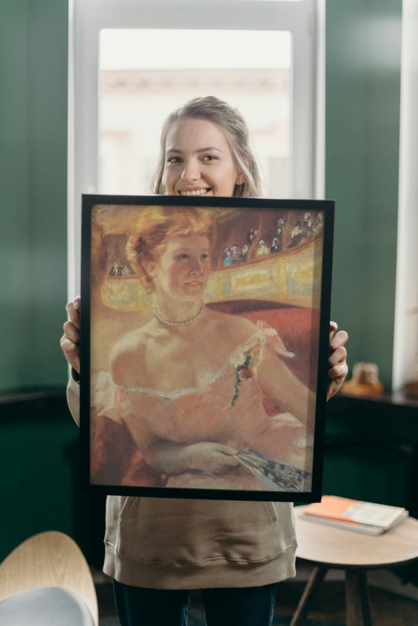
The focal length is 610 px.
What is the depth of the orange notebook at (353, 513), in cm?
194.1
